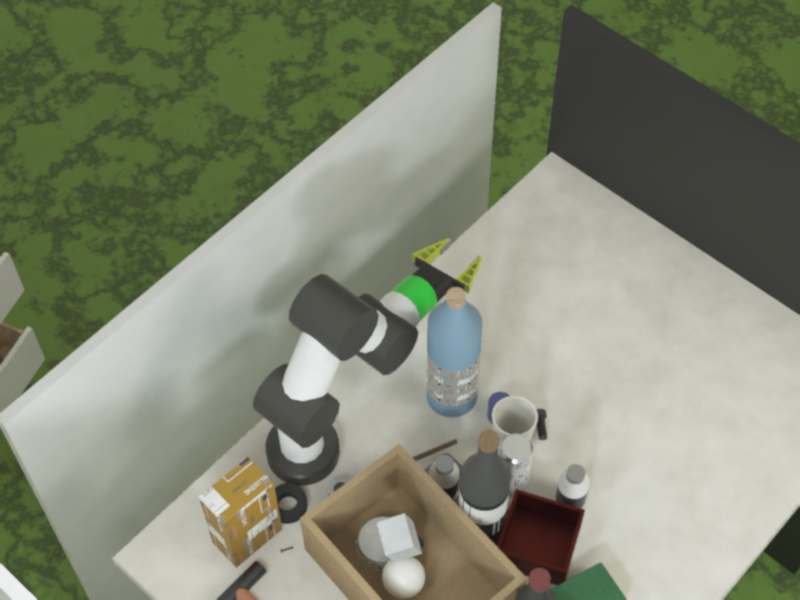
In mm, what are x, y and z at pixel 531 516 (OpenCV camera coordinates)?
(215, 353, 2295)

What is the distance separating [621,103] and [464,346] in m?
0.57

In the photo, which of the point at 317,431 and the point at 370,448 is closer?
the point at 317,431

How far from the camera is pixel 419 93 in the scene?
99.06 inches

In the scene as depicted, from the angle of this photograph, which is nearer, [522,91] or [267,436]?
[267,436]

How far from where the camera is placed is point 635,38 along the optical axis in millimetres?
4040

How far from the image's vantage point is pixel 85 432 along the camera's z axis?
7.541 ft

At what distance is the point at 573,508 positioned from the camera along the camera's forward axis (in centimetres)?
224.1

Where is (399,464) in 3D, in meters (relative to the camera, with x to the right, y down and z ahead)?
(-0.001, 0.264, 2.258)

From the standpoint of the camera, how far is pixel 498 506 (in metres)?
2.16

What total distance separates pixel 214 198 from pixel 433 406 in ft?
4.97

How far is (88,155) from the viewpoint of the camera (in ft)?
12.53

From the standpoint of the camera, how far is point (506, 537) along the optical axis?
2.27 meters

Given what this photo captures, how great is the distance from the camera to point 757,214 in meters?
2.41

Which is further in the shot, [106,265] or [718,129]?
[106,265]

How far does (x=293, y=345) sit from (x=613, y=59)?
2.688 ft

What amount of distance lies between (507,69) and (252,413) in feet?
5.31
